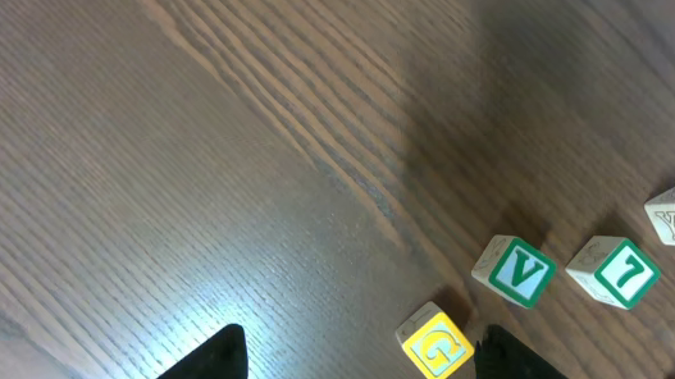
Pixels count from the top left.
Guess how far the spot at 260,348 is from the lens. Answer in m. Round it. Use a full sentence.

The spot at 260,348 sits 0.25 m from the camera.

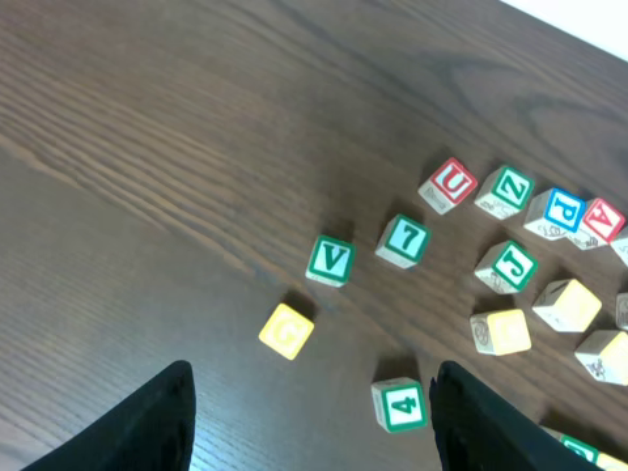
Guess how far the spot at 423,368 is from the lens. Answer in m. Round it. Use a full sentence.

The spot at 423,368 sits 0.34 m from the camera.

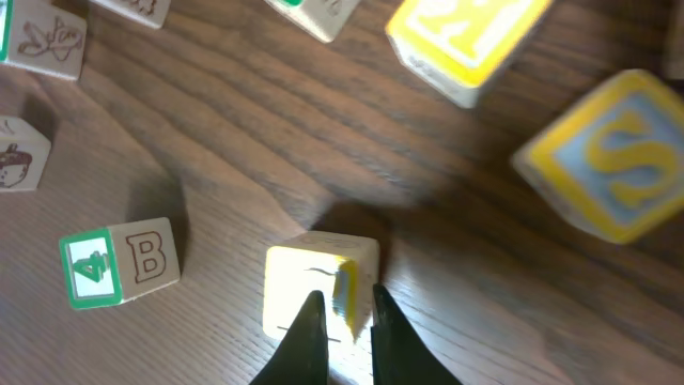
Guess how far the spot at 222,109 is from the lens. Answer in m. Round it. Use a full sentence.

The spot at 222,109 sits 0.15 m from the camera.

